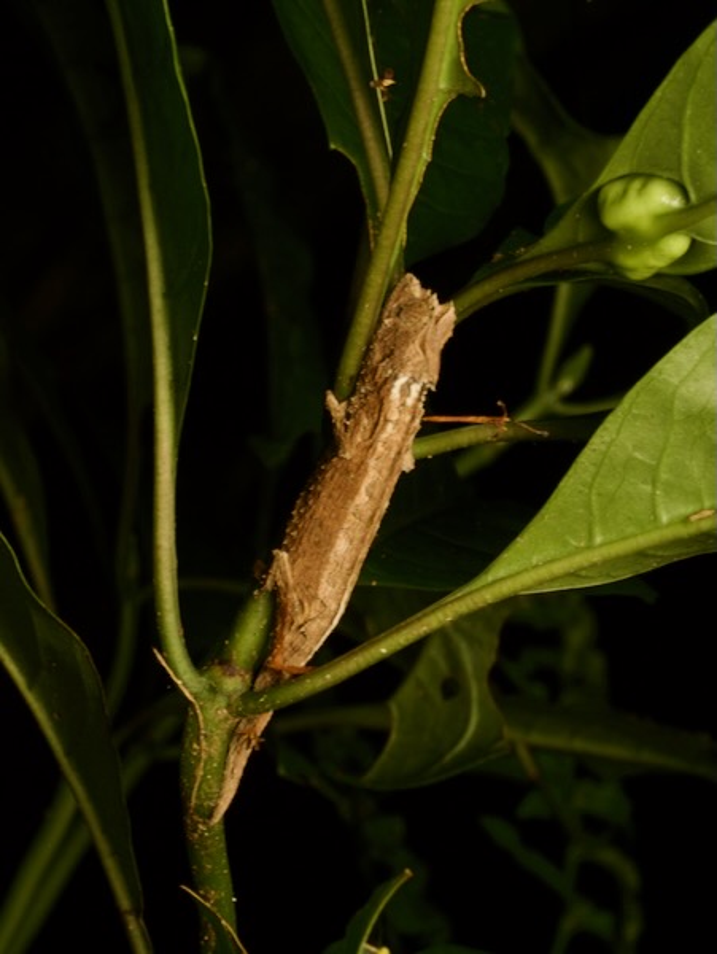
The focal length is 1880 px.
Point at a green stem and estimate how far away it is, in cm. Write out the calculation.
Position in the image: (204, 827)
Opposite edges: (207, 700), (217, 951)
Size in pixels = sqrt((217 - 207)^2 + (951 - 700)^2) = 251 px
True size ≈ 3.3 cm
Depth = focal length * true size / size in pixels = 1880 * 3.3 / 251 = 24.7 cm
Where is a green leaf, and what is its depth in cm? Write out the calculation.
Position in the image: (444, 708)
Opposite edges: (404, 787), (496, 608)
Size in pixels = sqrt((496 - 404)^2 + (787 - 608)^2) = 201 px
True size ≈ 3.4 cm
Depth = focal length * true size / size in pixels = 1880 * 3.4 / 201 = 31.8 cm
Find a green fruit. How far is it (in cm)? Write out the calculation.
Position in the image: (643, 223)
Opposite edges: (636, 175), (649, 277)
Size in pixels = sqrt((649 - 636)^2 + (277 - 175)^2) = 103 px
True size ≈ 1.3 cm
Depth = focal length * true size / size in pixels = 1880 * 1.3 / 103 = 23.7 cm
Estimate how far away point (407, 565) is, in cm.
26.6
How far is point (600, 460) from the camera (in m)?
0.242
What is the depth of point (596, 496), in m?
0.243
